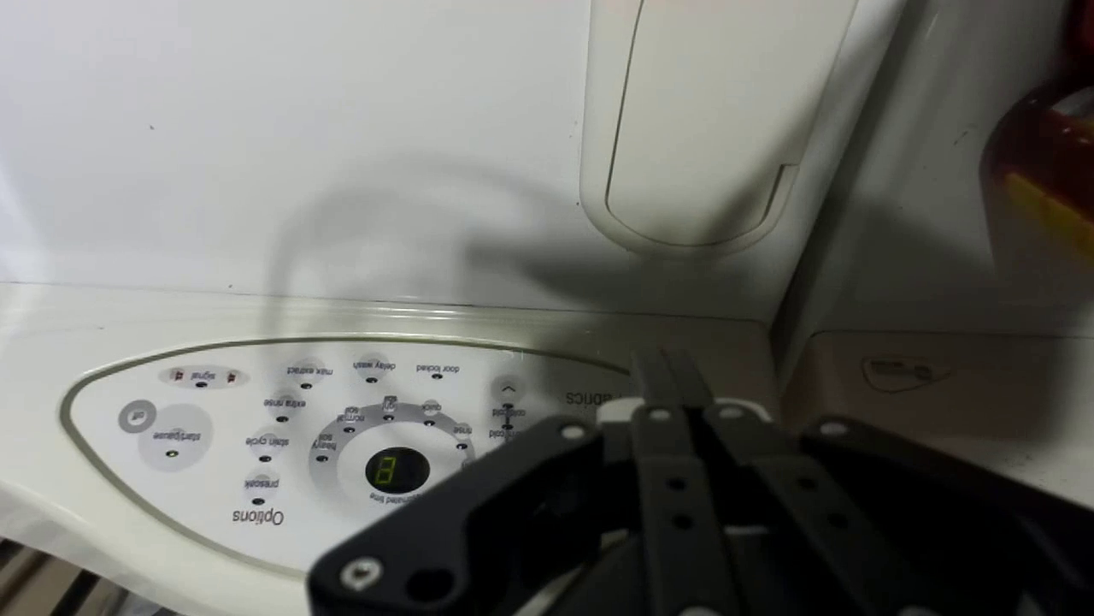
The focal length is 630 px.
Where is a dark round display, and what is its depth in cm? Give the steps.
Position in the image: (397, 470)
Edge pixels: (365, 470), (430, 470)
Size in pixels = 430 - 365 = 65 px
Real size ≈ 3.5 cm
Depth = focal length * real size / size in pixels = 630 * 3.5 / 65 = 33.9 cm
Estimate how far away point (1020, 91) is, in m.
0.329
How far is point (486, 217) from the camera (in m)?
0.362
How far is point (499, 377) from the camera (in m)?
0.379
